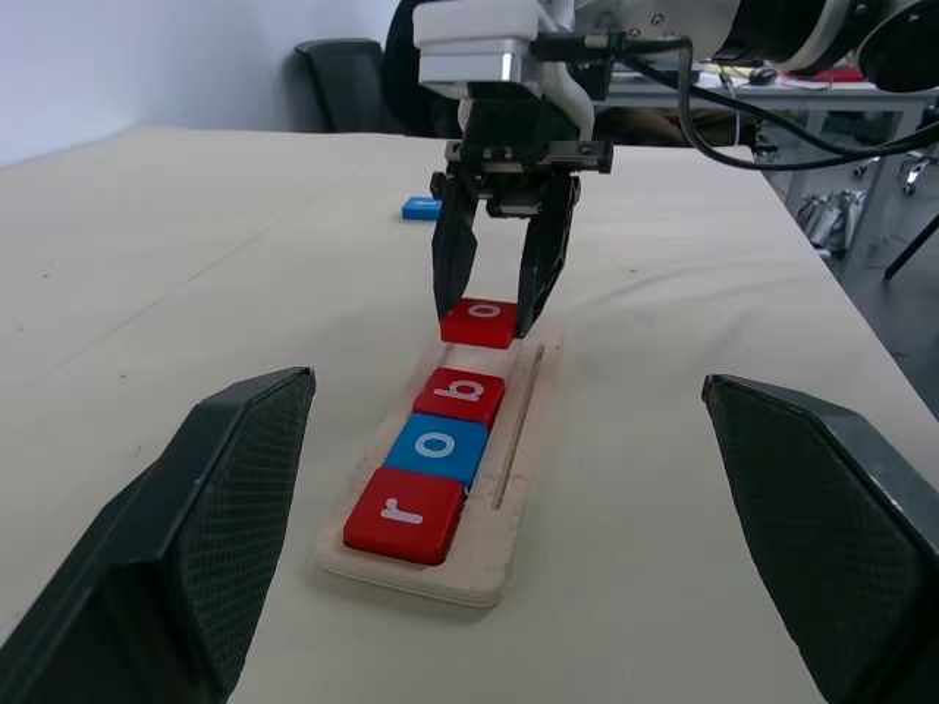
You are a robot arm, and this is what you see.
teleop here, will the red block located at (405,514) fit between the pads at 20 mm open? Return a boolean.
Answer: False
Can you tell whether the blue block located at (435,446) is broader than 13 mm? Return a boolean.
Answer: True
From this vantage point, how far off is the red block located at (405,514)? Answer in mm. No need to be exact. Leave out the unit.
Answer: 169
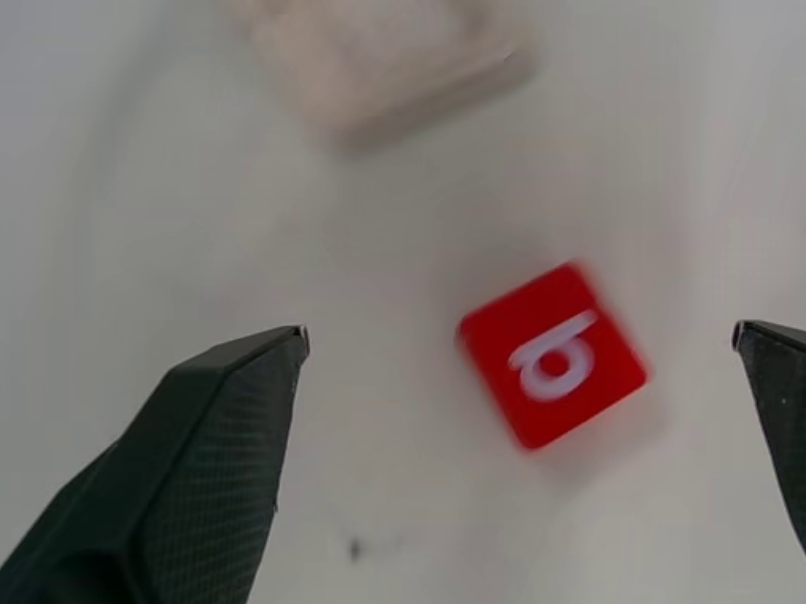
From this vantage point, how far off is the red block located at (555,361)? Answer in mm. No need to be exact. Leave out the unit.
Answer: 131
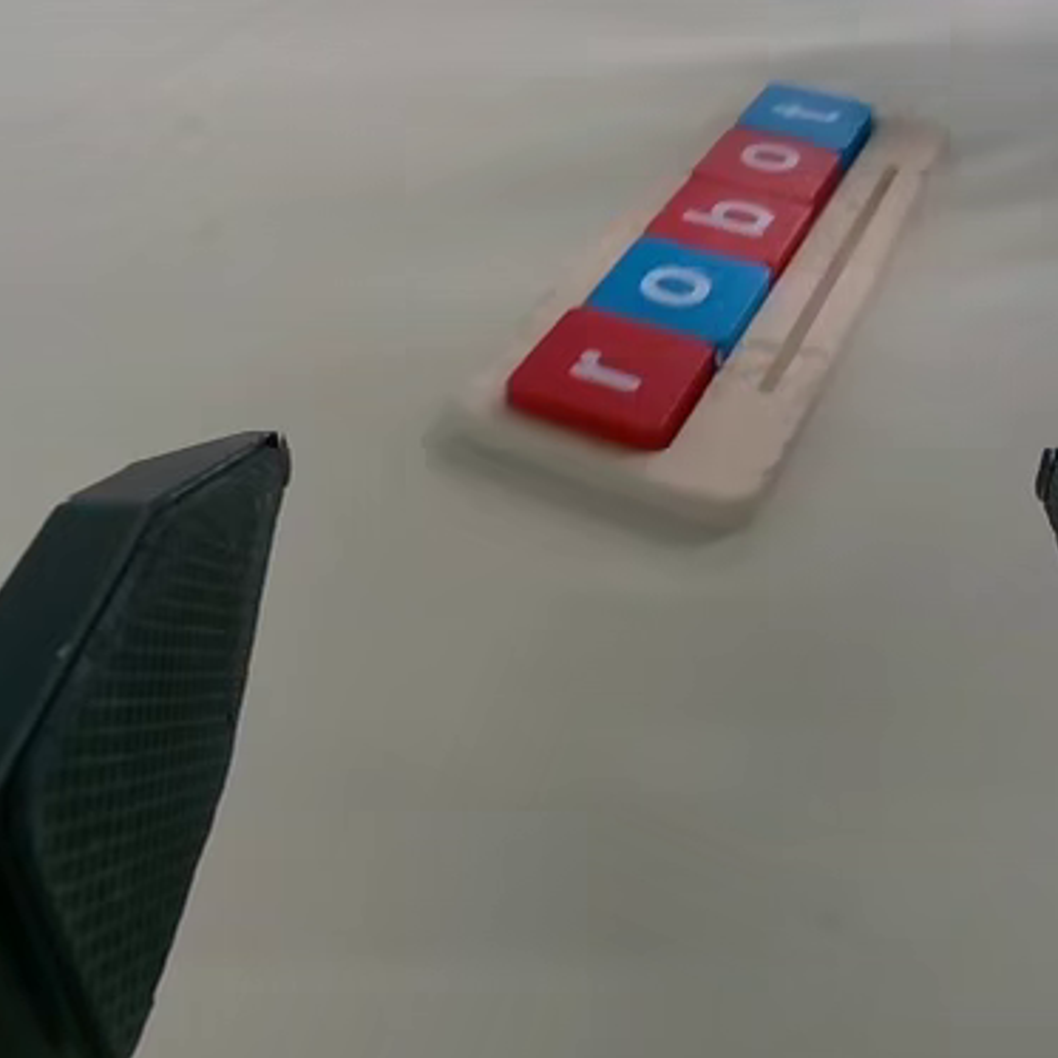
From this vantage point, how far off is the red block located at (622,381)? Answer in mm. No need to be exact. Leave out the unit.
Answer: 193
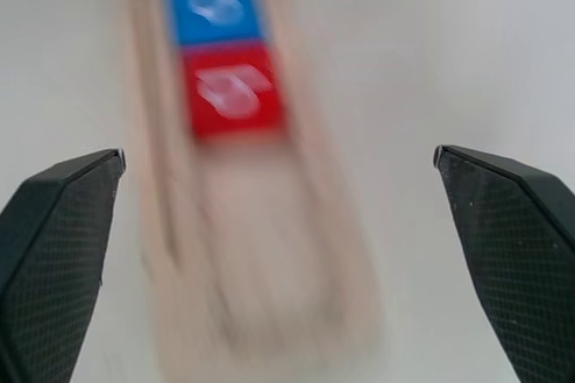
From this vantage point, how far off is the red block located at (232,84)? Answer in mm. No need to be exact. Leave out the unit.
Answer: 148
